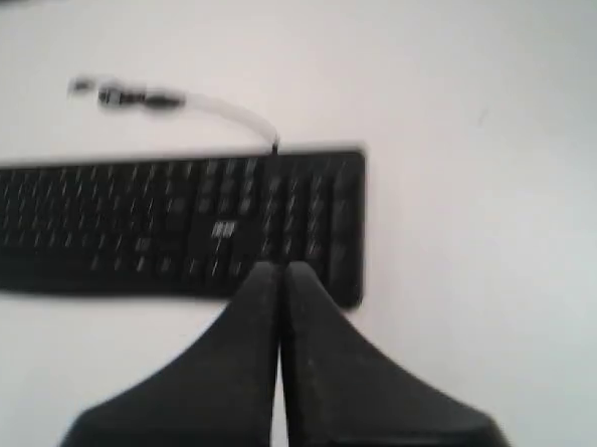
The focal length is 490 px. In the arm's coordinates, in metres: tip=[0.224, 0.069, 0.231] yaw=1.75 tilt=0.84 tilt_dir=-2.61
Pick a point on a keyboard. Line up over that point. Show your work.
Keyboard: at (182, 226)
Spot straight below the gripper: (401, 379)
Offset right in the picture: about -0.171 m
Offset up in the picture: about 0.120 m
Picture right, in the arm's axes = (cos(yaw), sin(yaw)) = (cos(1.75), sin(1.75)) = (-0.178, 0.984)
Picture up, in the arm's axes = (-sin(yaw), cos(yaw)) = (-0.984, -0.178)
Move = offset right * picture right + offset up * picture up = -0.171 * (-0.178, 0.984) + 0.120 * (-0.984, -0.178) = (-0.088, -0.190) m
Target = tip + move = (0.224, 0.069) + (-0.088, -0.190) = (0.136, -0.121) m
Length of the move = sqrt((-0.088)^2 + (-0.190)^2) = 0.209 m
Lined up already (within 0.02 m)? 0.209 >= 0.02, so no
